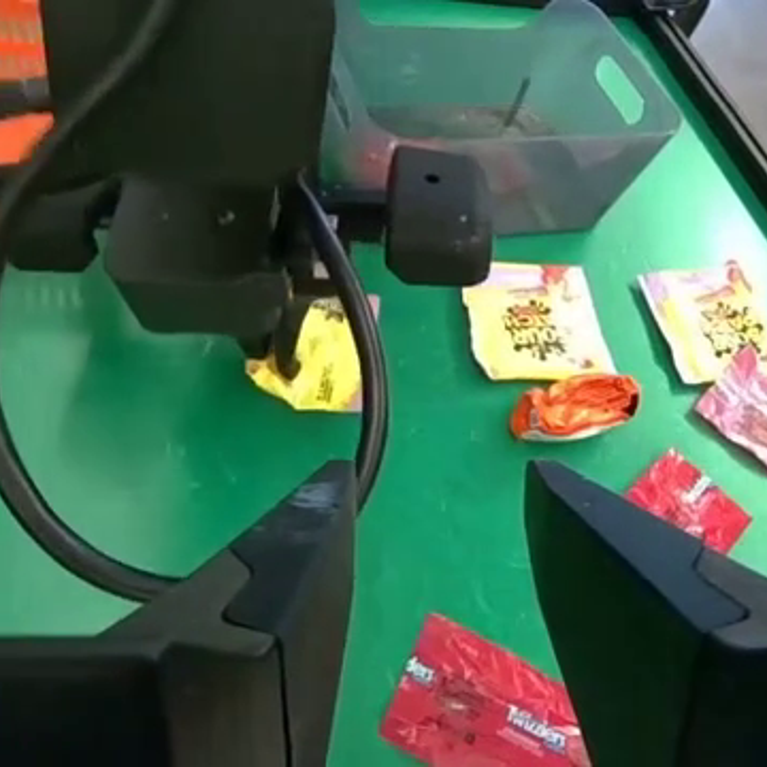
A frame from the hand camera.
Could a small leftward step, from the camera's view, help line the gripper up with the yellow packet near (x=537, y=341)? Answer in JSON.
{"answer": "no"}

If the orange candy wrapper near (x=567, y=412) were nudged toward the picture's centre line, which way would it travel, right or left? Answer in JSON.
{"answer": "left"}

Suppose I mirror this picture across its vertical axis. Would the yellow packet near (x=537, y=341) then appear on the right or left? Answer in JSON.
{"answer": "left"}

